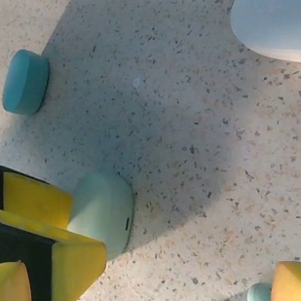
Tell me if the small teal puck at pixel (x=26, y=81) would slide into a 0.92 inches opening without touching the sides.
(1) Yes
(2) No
(2) No
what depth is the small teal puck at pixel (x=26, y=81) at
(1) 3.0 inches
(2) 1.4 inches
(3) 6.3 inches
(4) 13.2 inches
(4) 13.2 inches
